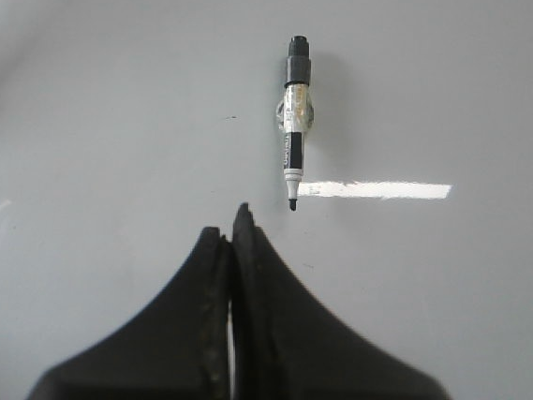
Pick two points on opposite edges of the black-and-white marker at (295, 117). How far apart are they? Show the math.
Actual size ≈ 13.6 cm
Opposite edges: (295, 36), (295, 210)
Apparent size = 210 - 36 = 174 px
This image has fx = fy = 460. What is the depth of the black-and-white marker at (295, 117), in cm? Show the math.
Depth = focal length · actual size / apparent size = 460 · 13.6 / 174 = 36.0 cm
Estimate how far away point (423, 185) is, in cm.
35.9
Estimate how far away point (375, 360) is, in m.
0.064
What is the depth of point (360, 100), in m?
0.373
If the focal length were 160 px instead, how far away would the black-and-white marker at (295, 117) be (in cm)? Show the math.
Depth = focal length · actual size / apparent size = 160 · 13.6 / 174 = 12.5 cm
